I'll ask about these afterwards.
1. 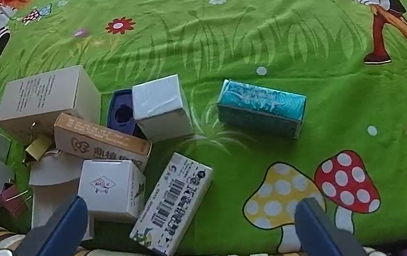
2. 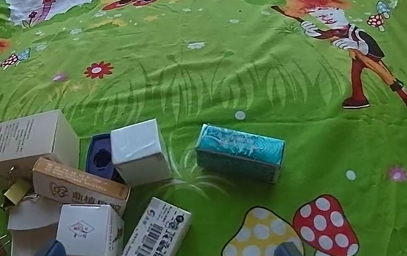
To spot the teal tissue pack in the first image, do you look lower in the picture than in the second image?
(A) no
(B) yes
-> A
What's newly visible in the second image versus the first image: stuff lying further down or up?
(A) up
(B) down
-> A
